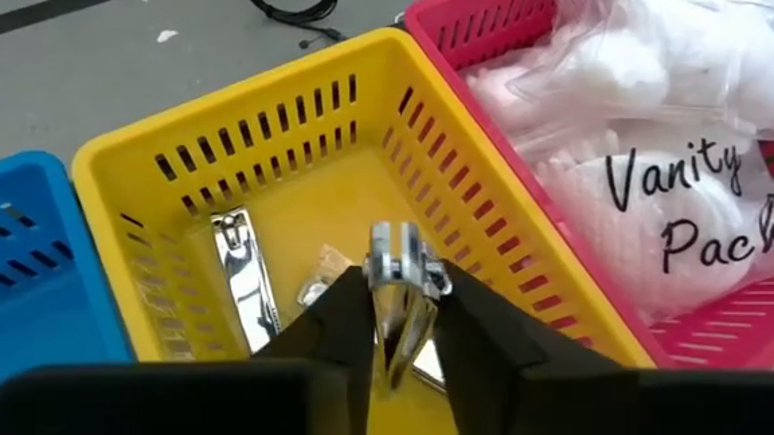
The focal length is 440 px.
What about the silver nail clipper @ (395,281), within 5 cm of the jaw tips?
Yes

up/down in my cam frame to face the yellow bin @ (196,153)
Up

how far in front of the tool tip is the yellow bin @ (196,153), along the approach
(Unit: centimeters)
4.5 cm

Which way should I jog the tool to line it up with the yellow bin @ (196,153), left or right?
Left

